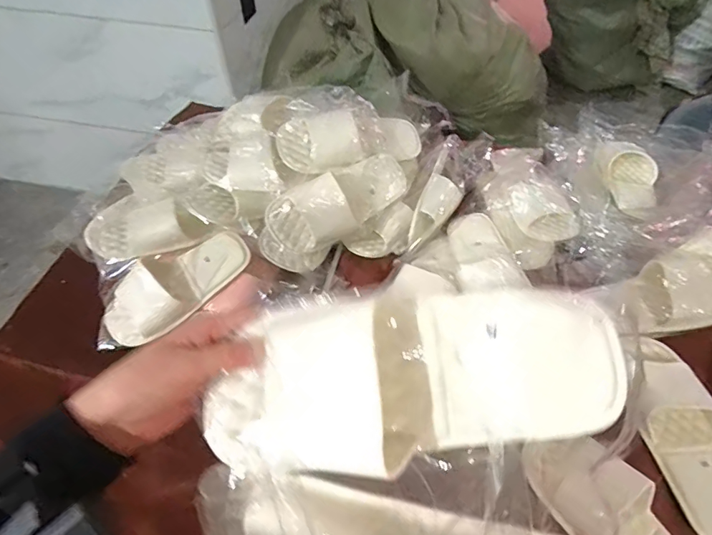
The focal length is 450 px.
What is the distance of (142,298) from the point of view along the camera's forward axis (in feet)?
2.221

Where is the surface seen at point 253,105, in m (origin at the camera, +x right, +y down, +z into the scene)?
(-0.182, -0.287, 0.788)

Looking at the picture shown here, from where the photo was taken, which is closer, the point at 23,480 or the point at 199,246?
the point at 23,480

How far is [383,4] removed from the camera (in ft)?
5.400

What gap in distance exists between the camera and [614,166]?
88.0 centimetres

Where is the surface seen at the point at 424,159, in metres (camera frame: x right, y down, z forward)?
(0.118, -0.186, 0.770)

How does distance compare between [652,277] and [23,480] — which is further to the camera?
[652,277]

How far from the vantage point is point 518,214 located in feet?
2.424

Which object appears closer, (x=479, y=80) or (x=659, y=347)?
(x=659, y=347)

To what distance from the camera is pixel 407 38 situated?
1668 millimetres

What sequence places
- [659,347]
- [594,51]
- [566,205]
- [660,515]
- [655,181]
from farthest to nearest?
[594,51]
[655,181]
[566,205]
[659,347]
[660,515]

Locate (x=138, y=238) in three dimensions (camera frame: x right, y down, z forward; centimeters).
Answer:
(-32.8, -4.4, 67.1)

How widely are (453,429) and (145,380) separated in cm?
20.1

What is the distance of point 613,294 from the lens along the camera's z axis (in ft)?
2.173

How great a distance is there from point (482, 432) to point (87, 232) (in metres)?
0.693

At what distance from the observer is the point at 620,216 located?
764 mm

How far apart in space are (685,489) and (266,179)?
0.686m

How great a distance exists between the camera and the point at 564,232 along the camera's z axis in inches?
28.47

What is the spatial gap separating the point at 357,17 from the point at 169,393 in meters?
1.703

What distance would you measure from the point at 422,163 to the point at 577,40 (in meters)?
1.880

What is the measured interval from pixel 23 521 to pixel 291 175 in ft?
1.752

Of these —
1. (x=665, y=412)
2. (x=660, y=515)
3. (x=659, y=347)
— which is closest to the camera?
(x=660, y=515)

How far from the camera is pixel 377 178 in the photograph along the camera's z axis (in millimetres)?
748
